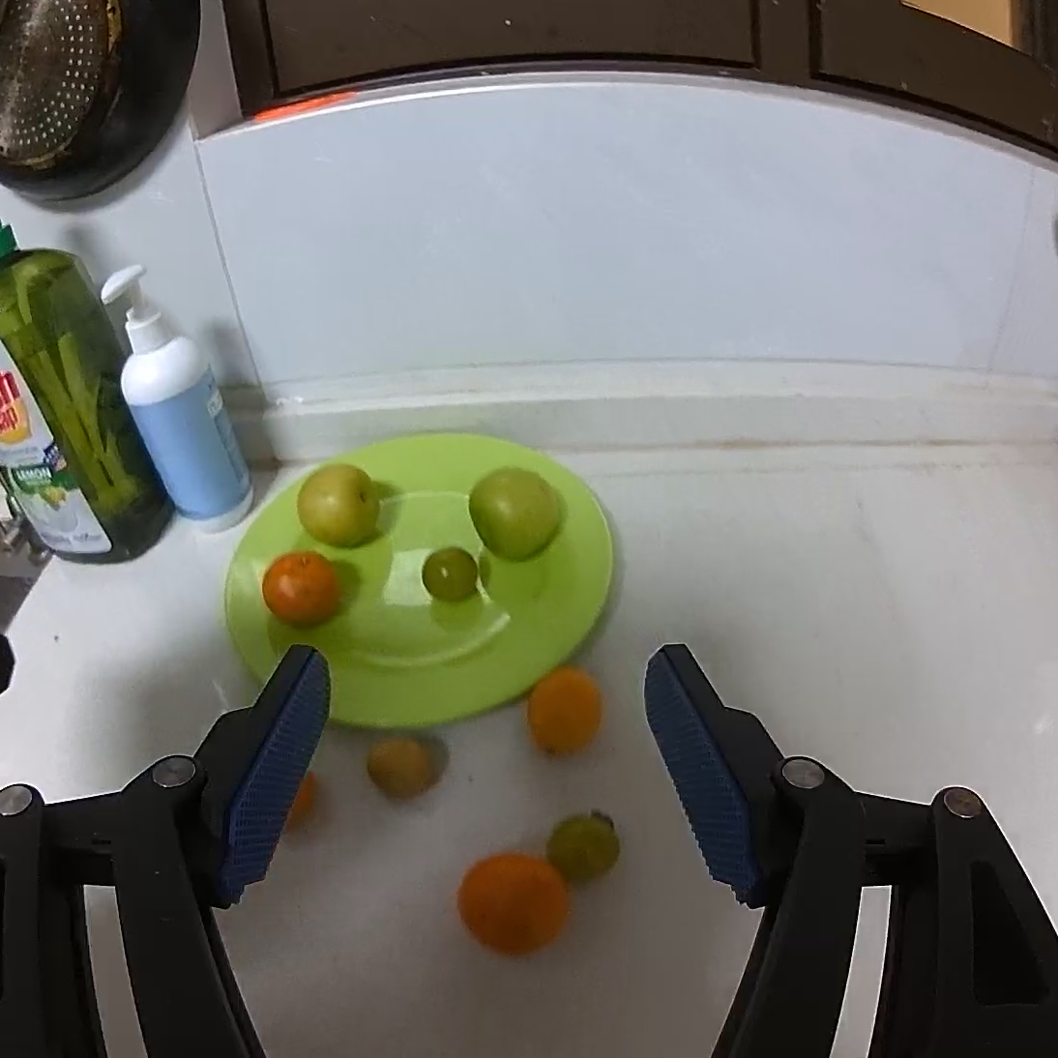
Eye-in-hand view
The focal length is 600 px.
> will need to grip the large green fruit @ (x=514, y=510), how wide is it
(a) 1.8 centimeters
(b) 4.6 centimeters
(c) 2.9 centimeters
(d) 7.4 centimeters
b
> Between the small orange @ (x=514, y=898) and the large green fruit @ (x=514, y=510), which is at greater depth?
(a) the large green fruit
(b) the small orange
a
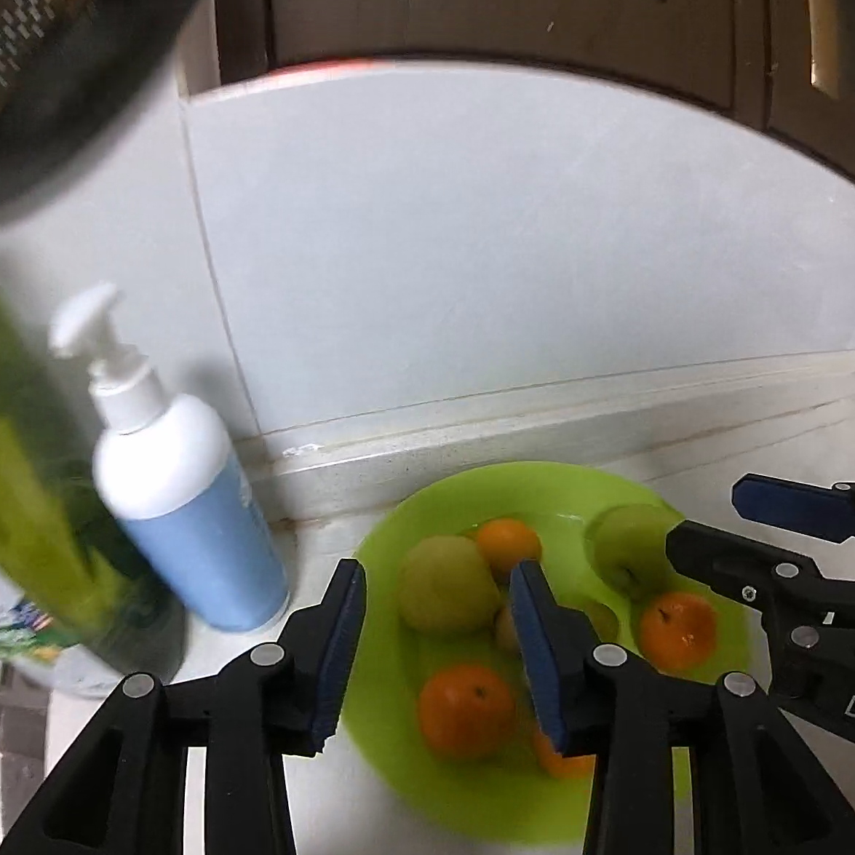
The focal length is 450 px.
> will need to grip the green apple @ (x=444, y=592), how wide is it
(a) 4.5 centimeters
(b) 2.0 centimeters
(c) 0.9 centimeters
(d) 0.4 centimeters
a
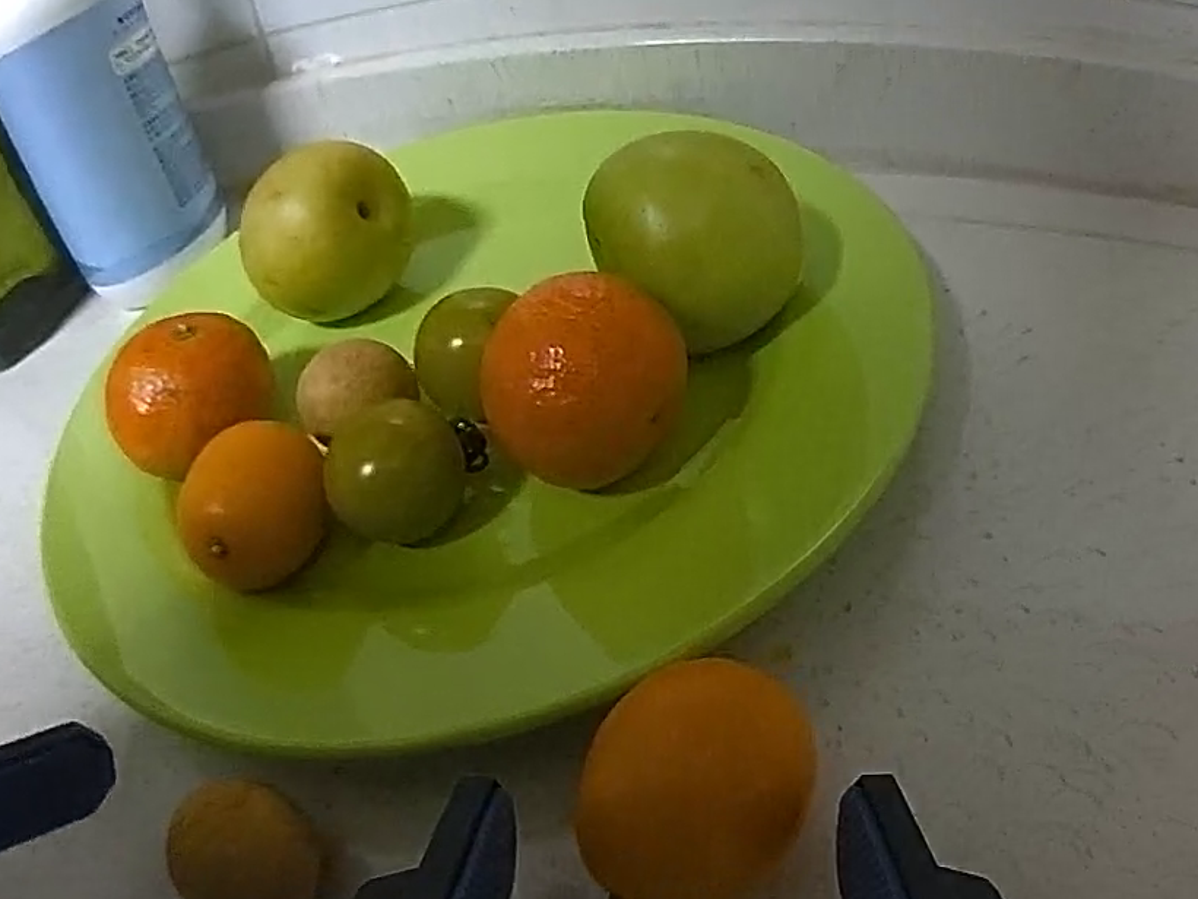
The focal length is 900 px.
> will need to grip the orange @ (x=585, y=364), how wide is it
(a) 3.8 centimeters
(b) 2.0 centimeters
(c) 7.1 centimeters
a
